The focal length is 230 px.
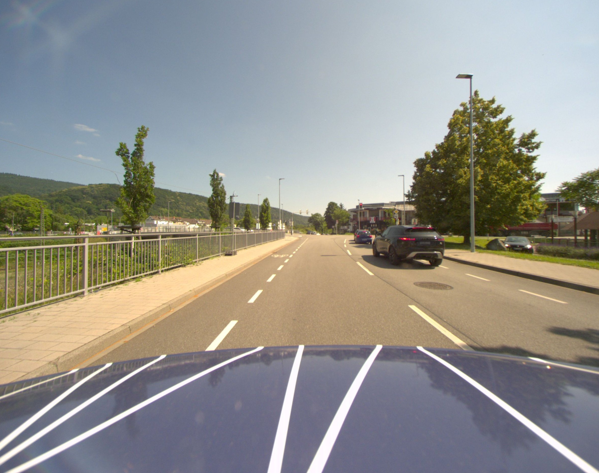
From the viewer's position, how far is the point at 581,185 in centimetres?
2816

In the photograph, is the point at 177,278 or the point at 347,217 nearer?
the point at 177,278

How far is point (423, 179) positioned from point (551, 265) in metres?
11.0

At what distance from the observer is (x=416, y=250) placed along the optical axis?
26.6ft

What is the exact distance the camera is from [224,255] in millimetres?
14436

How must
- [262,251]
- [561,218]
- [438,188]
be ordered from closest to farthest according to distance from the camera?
[262,251] → [438,188] → [561,218]

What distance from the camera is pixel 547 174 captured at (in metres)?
18.2

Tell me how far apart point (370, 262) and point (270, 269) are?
495cm

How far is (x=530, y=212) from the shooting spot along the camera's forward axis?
14574 mm

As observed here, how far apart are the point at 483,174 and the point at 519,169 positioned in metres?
6.08

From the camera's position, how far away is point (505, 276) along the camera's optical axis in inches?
314

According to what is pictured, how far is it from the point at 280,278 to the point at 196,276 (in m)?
2.84

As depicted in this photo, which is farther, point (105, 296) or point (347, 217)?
point (347, 217)

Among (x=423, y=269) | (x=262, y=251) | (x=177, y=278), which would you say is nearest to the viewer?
(x=177, y=278)

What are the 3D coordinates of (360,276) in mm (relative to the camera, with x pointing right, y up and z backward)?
(2108, -1383, -8027)

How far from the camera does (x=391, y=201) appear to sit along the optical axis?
63602mm

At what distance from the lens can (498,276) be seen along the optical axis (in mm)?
8154

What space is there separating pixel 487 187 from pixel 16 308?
23.7 meters

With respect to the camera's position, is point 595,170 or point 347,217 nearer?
point 595,170

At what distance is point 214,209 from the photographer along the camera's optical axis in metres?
15.1

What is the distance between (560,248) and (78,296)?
26350 mm

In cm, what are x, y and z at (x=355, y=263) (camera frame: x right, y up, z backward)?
(267, -128, -1092)

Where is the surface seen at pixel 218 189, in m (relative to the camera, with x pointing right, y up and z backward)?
(-5.42, 3.13, -15.32)
